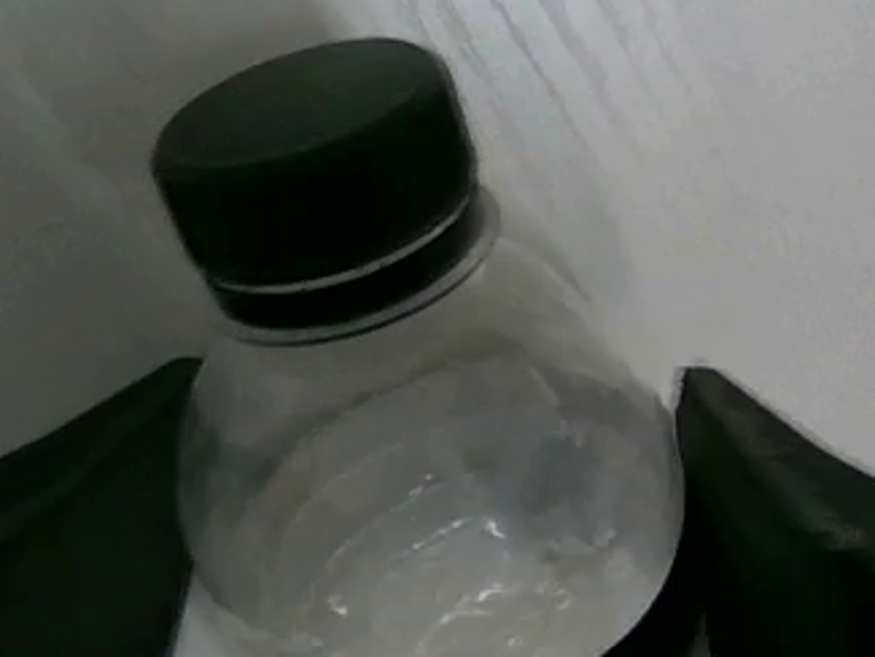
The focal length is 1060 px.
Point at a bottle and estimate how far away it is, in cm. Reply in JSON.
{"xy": [437, 502], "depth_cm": 10.3}
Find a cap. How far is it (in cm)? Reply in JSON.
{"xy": [324, 165], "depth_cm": 9.2}
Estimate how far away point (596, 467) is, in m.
0.109
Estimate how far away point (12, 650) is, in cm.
8.7
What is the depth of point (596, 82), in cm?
14.8
